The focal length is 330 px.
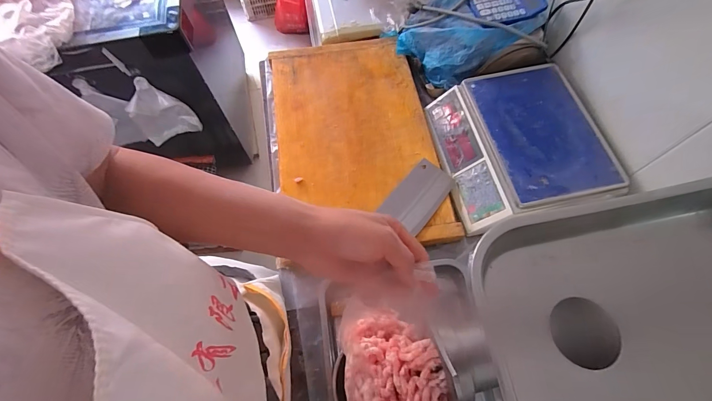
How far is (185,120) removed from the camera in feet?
4.199

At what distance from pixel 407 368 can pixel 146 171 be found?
1.175 feet

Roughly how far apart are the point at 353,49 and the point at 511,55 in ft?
1.327

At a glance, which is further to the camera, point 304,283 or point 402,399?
point 304,283

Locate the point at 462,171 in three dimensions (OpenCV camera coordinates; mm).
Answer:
(233, -64, 723)

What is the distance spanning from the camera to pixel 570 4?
74.3cm

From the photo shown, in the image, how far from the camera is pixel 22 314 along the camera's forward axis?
162 mm

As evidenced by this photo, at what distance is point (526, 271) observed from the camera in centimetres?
30.3

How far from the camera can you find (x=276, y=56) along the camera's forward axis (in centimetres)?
89.5

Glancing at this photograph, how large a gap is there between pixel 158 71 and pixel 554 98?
1.136 metres

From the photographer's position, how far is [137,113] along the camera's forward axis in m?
1.168

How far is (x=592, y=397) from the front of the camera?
0.258 metres

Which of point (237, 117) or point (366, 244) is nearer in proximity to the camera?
point (366, 244)

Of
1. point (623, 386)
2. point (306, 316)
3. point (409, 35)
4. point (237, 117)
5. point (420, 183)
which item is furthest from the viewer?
point (237, 117)

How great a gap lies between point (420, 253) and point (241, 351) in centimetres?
20.7

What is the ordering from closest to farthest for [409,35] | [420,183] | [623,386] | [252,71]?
[623,386] → [420,183] → [409,35] → [252,71]

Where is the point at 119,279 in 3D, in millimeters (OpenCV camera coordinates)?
(-151, 51, 212)

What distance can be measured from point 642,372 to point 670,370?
24 mm

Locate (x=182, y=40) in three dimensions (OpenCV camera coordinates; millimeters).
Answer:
(-530, -487, 1013)

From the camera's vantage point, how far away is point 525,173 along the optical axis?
2.147ft

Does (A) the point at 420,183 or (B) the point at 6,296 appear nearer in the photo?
(B) the point at 6,296

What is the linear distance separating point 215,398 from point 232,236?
0.145m

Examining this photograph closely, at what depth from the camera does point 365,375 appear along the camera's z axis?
0.407 m
